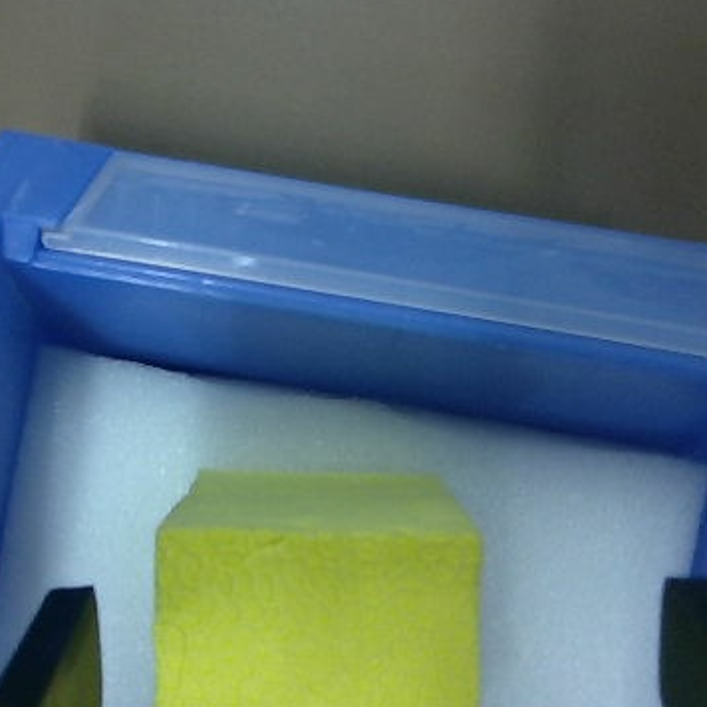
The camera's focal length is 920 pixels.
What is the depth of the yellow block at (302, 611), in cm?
16.4
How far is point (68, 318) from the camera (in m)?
0.218
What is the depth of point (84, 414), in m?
0.228
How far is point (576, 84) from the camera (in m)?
0.269
